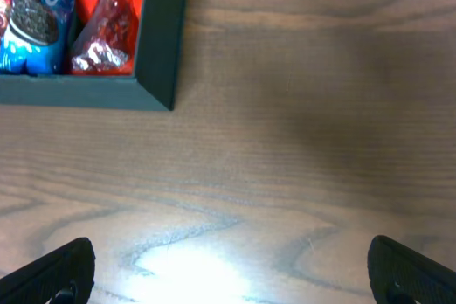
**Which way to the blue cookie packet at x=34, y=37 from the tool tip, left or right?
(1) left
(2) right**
1

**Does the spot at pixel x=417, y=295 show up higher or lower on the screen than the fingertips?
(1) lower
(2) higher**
1

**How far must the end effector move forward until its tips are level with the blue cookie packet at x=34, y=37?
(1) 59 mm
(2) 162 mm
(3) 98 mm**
2

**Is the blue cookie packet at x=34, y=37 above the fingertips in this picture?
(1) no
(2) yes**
2

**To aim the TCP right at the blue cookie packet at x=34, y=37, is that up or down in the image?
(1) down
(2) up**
2

